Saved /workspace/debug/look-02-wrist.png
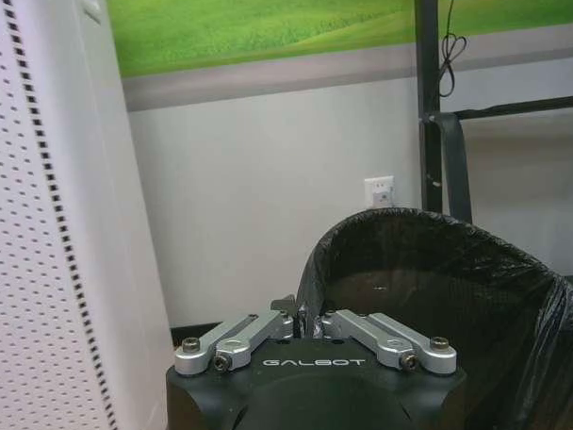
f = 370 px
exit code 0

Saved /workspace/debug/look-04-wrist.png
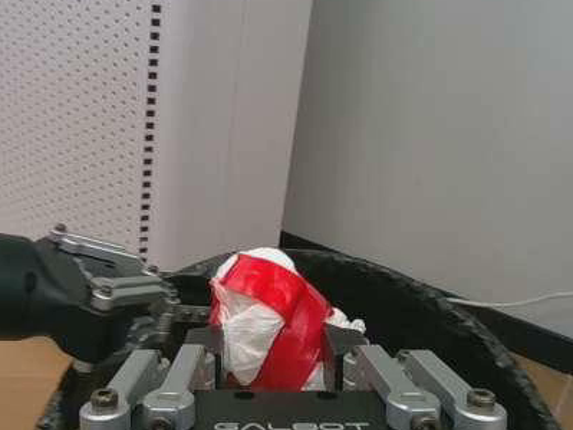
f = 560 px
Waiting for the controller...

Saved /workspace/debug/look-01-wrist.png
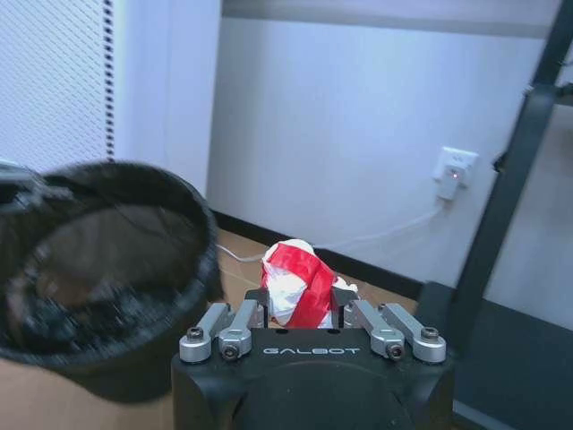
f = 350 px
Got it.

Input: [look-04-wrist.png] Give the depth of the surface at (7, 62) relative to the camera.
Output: approx. 29.4 inches
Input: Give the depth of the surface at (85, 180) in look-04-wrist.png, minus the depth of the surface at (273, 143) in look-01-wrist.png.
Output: -15.8 inches
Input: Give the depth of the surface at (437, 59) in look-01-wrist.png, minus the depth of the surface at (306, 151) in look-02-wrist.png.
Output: -7.3 inches
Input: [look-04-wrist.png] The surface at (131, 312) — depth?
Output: approx. 10.2 inches
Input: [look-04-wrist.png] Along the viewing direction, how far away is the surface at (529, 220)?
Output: approx. 37.4 inches
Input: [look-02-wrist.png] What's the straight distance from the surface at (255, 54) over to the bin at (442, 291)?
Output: approx. 33.4 inches
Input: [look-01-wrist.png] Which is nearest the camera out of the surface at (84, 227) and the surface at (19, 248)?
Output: the surface at (19, 248)
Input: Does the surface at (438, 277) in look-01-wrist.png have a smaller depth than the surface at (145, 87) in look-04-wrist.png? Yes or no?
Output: no
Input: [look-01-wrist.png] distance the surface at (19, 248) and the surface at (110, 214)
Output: approx. 4.0 inches
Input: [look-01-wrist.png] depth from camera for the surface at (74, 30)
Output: approx. 24.3 inches
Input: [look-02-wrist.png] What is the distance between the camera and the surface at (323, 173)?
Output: approx. 41.0 inches
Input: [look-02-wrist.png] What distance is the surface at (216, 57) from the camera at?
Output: approx. 37.9 inches
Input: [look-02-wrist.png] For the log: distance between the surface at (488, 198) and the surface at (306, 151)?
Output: approx. 21.7 inches
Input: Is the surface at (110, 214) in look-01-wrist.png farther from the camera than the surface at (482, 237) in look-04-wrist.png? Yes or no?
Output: no
